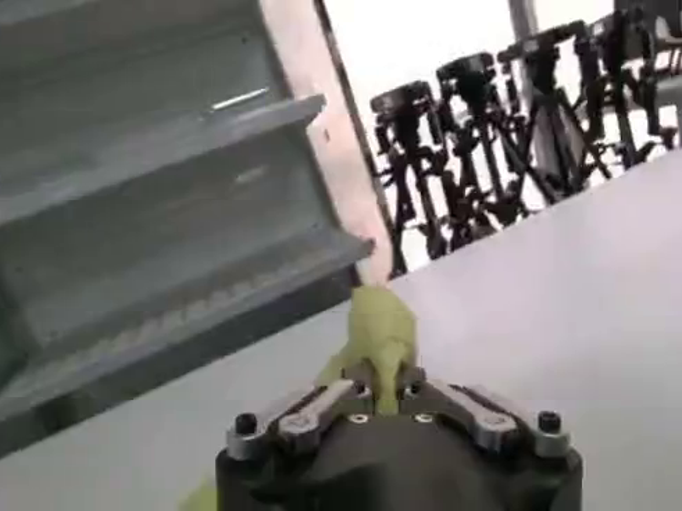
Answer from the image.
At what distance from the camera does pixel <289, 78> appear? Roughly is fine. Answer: Around 143 cm.
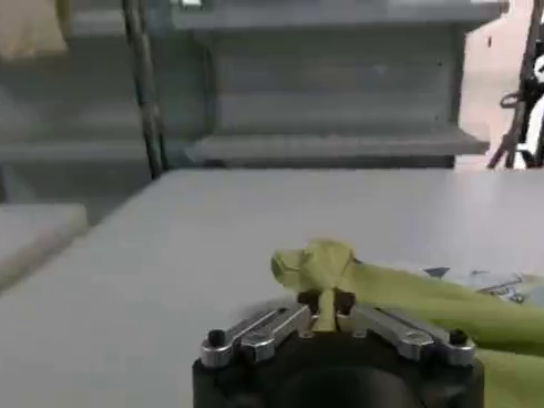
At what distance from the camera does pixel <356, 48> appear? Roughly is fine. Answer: Around 131 cm.
